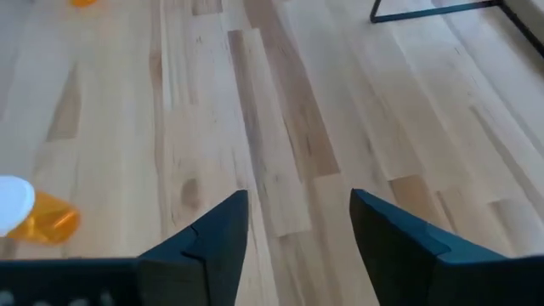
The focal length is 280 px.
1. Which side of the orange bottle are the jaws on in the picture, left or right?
right
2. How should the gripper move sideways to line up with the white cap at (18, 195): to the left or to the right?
left
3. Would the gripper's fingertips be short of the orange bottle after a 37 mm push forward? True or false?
true
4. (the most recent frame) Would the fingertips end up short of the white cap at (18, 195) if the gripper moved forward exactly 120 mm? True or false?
false
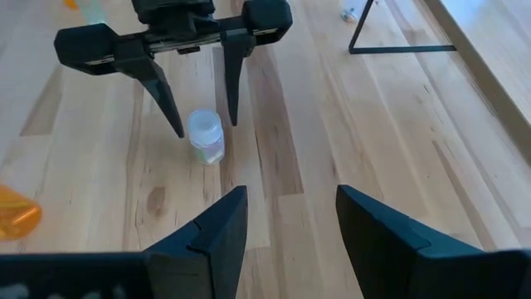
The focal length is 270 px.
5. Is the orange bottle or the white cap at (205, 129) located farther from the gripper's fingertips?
the orange bottle
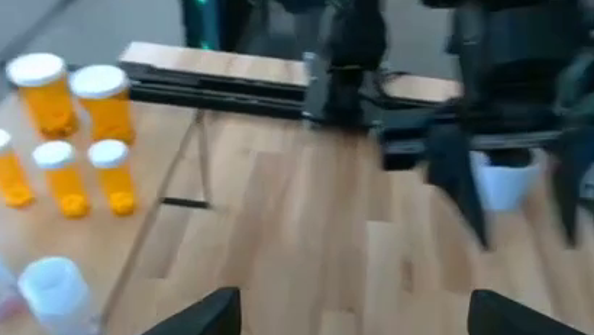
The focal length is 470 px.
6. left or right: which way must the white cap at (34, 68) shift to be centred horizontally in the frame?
right
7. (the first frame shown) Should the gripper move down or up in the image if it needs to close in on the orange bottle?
down
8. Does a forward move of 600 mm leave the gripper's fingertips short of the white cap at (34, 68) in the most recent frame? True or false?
false
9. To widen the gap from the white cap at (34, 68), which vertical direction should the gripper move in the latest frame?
down
